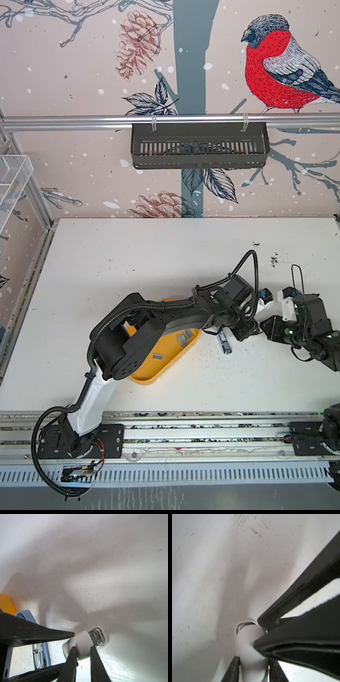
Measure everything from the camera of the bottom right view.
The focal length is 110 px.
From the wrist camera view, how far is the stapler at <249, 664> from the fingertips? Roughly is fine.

The fingertips are 1 cm from the stapler at <249, 664>.

